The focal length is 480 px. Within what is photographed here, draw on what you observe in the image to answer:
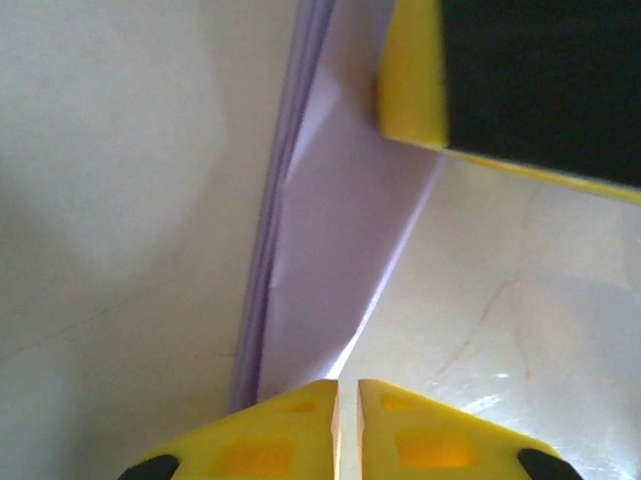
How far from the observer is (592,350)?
0.182m

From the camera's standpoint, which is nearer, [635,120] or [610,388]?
[635,120]

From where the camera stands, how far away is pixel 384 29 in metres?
0.108

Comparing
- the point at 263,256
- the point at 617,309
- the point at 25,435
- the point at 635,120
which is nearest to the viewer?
the point at 635,120

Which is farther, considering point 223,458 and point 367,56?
point 367,56

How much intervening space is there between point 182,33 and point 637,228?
0.198m

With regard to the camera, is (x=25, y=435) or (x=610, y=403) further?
(x=610, y=403)

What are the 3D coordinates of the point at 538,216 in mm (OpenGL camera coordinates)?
(71, 8, -152)

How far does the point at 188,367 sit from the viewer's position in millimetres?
90

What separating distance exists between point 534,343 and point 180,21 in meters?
0.142

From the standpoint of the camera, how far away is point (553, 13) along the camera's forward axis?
62mm

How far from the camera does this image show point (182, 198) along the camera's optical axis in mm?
86

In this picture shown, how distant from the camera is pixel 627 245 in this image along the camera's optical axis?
0.191 metres

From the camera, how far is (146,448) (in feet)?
0.285

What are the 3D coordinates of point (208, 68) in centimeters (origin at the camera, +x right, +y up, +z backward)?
(-2.0, 3.1, -8.6)

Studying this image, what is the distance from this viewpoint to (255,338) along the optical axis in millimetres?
97

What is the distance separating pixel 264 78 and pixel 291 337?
5.3 cm

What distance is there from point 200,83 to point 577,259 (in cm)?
14.7

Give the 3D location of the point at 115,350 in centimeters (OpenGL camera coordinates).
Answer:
(-3.5, -1.9, -8.2)

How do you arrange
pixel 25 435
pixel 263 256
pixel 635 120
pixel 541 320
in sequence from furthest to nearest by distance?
pixel 541 320, pixel 263 256, pixel 25 435, pixel 635 120

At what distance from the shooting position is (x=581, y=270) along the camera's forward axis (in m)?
0.171

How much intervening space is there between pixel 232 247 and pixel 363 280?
34 millimetres

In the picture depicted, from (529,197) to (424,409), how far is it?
0.096 metres
